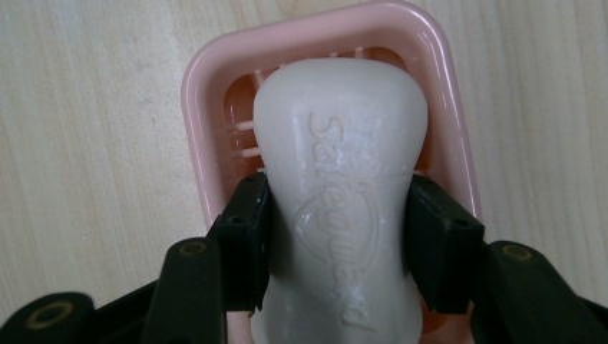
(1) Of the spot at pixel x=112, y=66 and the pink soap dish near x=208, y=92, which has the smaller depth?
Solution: the pink soap dish near x=208, y=92
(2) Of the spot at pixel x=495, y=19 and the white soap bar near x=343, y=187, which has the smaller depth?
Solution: the white soap bar near x=343, y=187
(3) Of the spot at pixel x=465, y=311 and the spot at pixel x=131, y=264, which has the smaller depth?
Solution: the spot at pixel x=465, y=311
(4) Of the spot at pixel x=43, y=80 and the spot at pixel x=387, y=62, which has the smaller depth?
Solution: the spot at pixel x=387, y=62
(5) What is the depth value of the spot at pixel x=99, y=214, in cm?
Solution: about 13.4 centimetres
